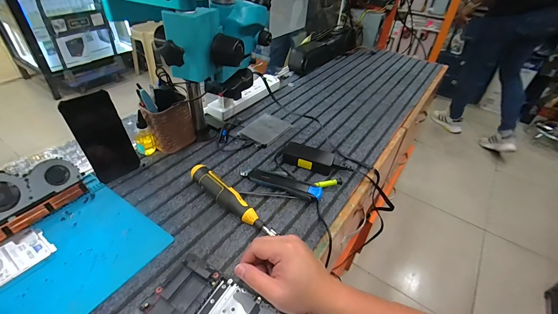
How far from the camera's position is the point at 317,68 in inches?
40.90

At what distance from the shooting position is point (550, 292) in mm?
1232

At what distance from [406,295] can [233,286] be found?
1.113 meters

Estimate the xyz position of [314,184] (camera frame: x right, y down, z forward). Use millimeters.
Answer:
(70, 54, 546)

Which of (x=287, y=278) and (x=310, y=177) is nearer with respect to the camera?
(x=287, y=278)

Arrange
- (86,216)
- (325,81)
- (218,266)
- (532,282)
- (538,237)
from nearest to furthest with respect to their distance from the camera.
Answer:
1. (218,266)
2. (86,216)
3. (325,81)
4. (532,282)
5. (538,237)

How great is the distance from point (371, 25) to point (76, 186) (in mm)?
1191

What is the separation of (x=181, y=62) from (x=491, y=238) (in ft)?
5.710

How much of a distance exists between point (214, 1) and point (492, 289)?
160.1 centimetres

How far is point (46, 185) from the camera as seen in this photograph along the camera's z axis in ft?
1.552

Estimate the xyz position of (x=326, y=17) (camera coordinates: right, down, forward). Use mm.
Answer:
(275, -800, 1612)

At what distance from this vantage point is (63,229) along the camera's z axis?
1.505 ft

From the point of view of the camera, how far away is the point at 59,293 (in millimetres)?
384

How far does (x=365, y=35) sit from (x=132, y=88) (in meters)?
2.052

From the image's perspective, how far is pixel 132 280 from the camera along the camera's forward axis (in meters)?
0.406

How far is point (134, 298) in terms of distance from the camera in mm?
387

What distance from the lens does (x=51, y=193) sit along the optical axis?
0.478 m

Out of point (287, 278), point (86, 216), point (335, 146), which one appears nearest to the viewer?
point (287, 278)

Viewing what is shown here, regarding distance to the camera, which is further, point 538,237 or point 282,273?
point 538,237

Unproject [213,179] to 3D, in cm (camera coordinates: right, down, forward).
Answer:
(-12.2, 4.2, 52.1)

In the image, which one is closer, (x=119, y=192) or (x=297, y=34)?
(x=119, y=192)

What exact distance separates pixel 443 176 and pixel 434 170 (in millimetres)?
65

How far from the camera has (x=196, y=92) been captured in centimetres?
63.6
